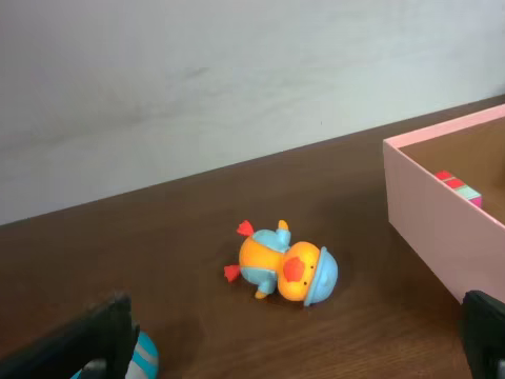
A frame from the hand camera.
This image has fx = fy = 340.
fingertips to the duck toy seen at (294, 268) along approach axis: 16.1 cm
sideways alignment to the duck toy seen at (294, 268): 0.6 cm to the left
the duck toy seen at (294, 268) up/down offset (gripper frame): 11.6 cm down
